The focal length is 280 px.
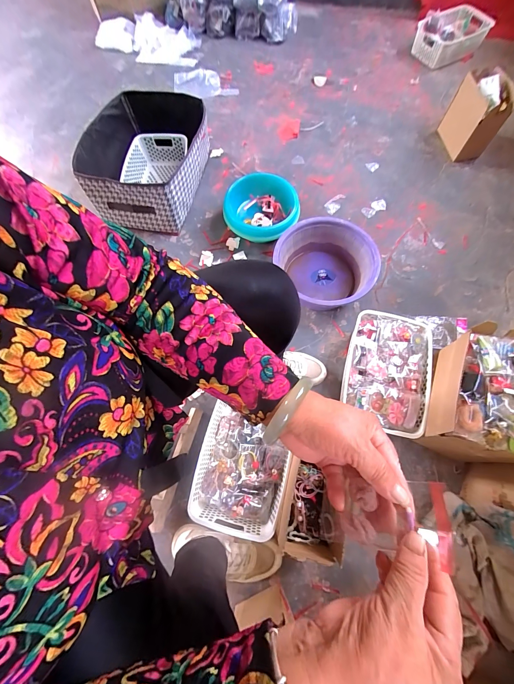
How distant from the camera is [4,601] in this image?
15.9 centimetres

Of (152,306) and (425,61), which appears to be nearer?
(152,306)

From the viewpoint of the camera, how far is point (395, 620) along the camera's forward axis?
177mm

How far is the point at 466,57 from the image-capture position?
1.190 meters

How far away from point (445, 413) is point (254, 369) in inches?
20.07

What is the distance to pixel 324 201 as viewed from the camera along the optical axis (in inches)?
39.66

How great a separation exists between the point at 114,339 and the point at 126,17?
2.514 m

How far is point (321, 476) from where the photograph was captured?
1.995 feet

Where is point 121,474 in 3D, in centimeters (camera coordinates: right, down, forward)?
(-11.8, 11.6, 24.3)

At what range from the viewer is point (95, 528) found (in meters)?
0.218

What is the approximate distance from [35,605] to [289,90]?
161.5 centimetres

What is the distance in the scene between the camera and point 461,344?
61.3 centimetres

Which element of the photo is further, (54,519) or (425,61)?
(425,61)

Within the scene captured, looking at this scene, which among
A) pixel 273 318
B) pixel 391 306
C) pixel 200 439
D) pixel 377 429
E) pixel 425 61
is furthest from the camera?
pixel 425 61

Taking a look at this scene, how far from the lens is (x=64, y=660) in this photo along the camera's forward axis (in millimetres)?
259

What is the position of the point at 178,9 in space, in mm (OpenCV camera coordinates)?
(-484, -2049, 1719)

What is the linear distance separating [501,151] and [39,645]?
1581 mm

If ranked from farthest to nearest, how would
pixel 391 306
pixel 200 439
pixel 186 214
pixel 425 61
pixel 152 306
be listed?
pixel 425 61 → pixel 186 214 → pixel 391 306 → pixel 200 439 → pixel 152 306

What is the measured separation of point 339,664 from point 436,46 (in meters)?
1.761

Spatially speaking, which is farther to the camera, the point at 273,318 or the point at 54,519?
the point at 273,318

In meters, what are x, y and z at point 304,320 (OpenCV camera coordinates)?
(0.145, -0.067, 0.849)

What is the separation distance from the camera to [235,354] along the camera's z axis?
267 mm

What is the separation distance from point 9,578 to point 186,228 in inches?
39.80
